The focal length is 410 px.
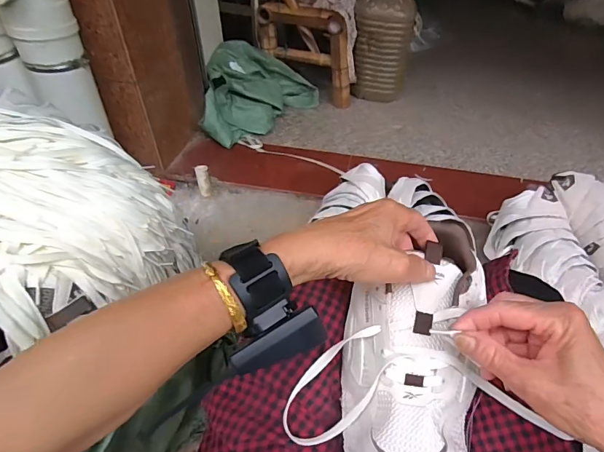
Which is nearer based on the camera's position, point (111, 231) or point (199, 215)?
point (111, 231)

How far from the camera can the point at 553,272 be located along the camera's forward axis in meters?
0.729

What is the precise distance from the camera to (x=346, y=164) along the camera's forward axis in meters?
1.160

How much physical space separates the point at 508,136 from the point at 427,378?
1196mm

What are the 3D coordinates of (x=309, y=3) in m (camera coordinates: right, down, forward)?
(0.032, -0.694, 1.319)

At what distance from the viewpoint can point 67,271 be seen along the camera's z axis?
42.1 cm

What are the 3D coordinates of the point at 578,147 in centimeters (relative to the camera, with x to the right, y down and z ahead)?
(85.9, -24.2, 118.2)

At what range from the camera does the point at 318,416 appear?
36.0 centimetres

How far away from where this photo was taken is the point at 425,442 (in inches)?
11.67

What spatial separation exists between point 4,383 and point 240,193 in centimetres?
89.8

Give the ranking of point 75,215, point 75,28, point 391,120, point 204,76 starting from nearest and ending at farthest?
point 75,215 → point 75,28 → point 204,76 → point 391,120

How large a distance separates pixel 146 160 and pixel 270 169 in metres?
0.318

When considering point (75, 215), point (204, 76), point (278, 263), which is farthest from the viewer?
point (204, 76)

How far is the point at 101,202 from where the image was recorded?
0.457 metres

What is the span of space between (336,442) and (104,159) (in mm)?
406

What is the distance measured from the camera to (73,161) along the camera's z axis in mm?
480

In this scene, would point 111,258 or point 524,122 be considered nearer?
point 111,258

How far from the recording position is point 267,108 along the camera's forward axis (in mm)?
1299

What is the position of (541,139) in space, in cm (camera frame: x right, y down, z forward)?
(77.8, -27.8, 124.9)

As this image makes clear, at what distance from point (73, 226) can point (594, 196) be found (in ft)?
3.099

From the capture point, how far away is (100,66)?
0.966 meters

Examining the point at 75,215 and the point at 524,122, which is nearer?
the point at 75,215

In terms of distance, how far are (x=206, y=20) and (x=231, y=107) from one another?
0.916 feet
